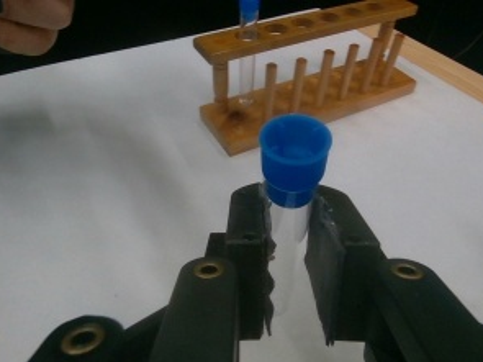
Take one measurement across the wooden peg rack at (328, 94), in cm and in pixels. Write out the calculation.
Real span ~ 19.2 cm
Edge pixels: (215, 95), (397, 55)
Apparent span = sqrt((397 - 215)**2 + (95 - 55)**2) = 186 px
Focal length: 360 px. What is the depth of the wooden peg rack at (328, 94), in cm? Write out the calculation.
Distance = focal length * real span / apparent span = 360 * 19.2 / 186 = 37.2 cm
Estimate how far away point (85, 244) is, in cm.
26.2
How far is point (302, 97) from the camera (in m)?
0.368
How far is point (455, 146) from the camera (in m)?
0.348
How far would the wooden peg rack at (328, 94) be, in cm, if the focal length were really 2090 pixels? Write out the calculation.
Distance = focal length * real span / apparent span = 2090 * 19.2 / 186 = 215.7 cm
